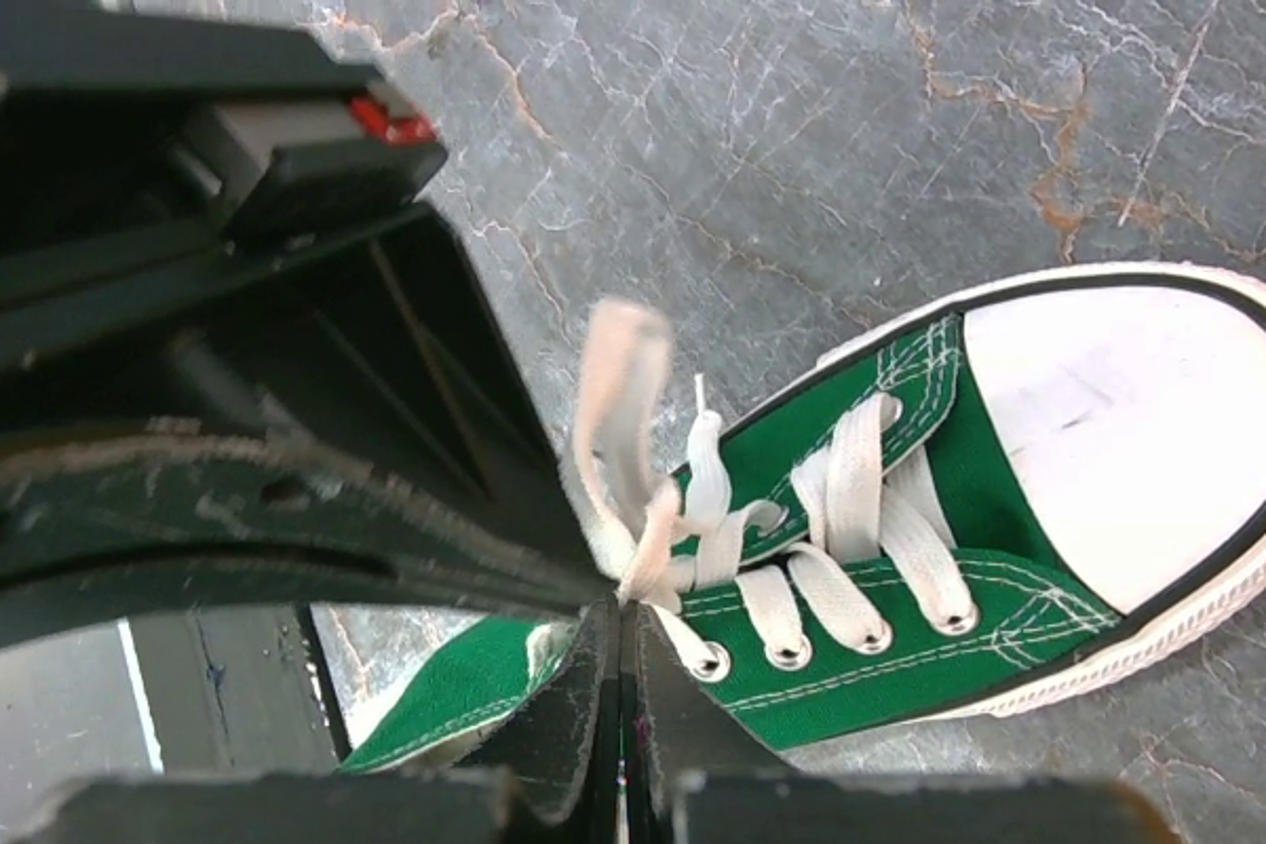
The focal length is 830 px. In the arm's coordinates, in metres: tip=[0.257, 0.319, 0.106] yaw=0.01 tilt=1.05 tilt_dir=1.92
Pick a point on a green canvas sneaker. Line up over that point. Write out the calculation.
Green canvas sneaker: pixel (1026, 486)
Spot straight below the gripper: (704, 616)
Gap right in the image ≈ 0.063 m
Gap up in the image ≈ 0.025 m
Image right, in the arm's axes = (cos(yaw), sin(yaw)) = (cos(0.01), sin(0.01)) = (1.000, 0.010)
Image up, in the arm's axes = (-sin(yaw), cos(yaw)) = (-0.010, 1.000)
Move = gap right * image right + gap up * image up = 0.063 * (1.000, 0.010) + 0.025 * (-0.010, 1.000) = (0.063, 0.026) m
Goal = tip + move = (0.257, 0.319) + (0.063, 0.026) = (0.320, 0.345) m
Distance to move = sqrt(0.063^2 + 0.026^2) = 0.068 m
Lined up to begin with (within 0.02 m)? 0.068 >= 0.02, so no
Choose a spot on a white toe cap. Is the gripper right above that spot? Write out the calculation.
White toe cap: pixel (1142, 401)
Spot straight below the gripper: (704, 616)
Gap right in the image ≈ 0.083 m
Gap up in the image ≈ 0.040 m
Image right, in the arm's axes = (cos(yaw), sin(yaw)) = (cos(0.01), sin(0.01)) = (1.000, 0.010)
Image up, in the arm's axes = (-sin(yaw), cos(yaw)) = (-0.010, 1.000)
Move = gap right * image right + gap up * image up = 0.083 * (1.000, 0.010) + 0.040 * (-0.010, 1.000) = (0.083, 0.041) m
Goal = tip + move = (0.257, 0.319) + (0.083, 0.041) = (0.340, 0.360) m
Distance to move = sqrt(0.083^2 + 0.041^2) = 0.093 m
Lined up (within 0.02 m)? 0.093 >= 0.02, so no
